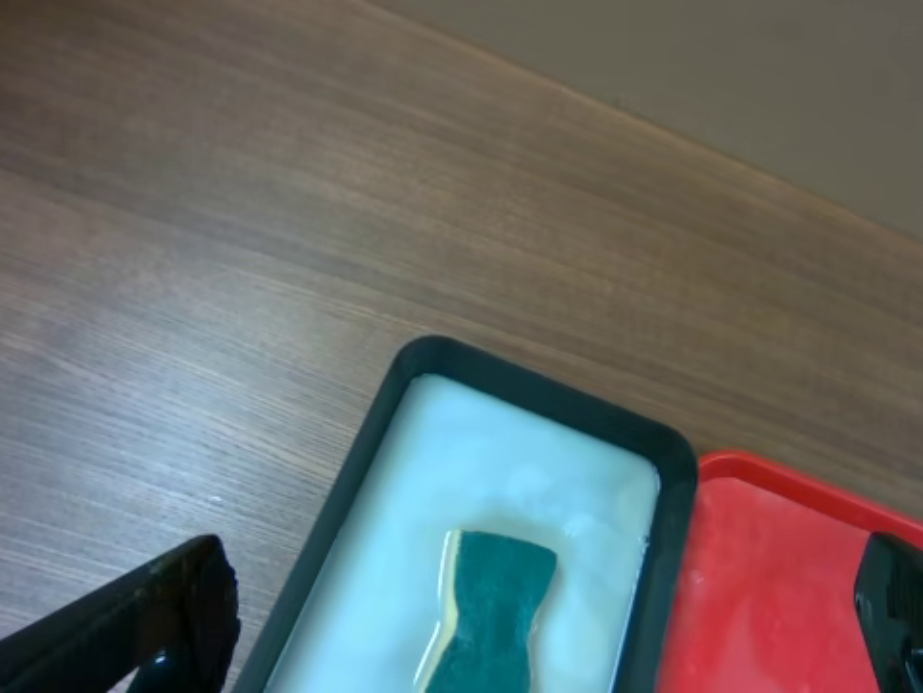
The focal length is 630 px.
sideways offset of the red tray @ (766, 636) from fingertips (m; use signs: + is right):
0.13
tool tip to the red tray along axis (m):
0.19
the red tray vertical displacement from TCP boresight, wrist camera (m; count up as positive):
-0.24
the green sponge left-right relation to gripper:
left
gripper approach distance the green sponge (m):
0.17
